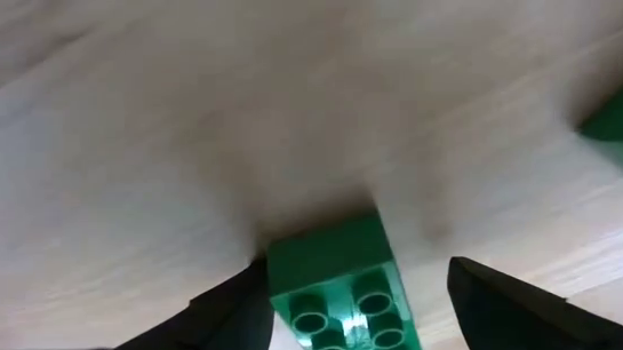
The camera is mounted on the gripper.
lateral delta fingertips to the green block located at (346, 303)
Answer in cm.
0.6 cm to the left
i need the depth for the green block located at (346, 303)
[1] 9.2 cm [2] 4.2 cm [3] 20.1 cm [4] 1.9 cm
1
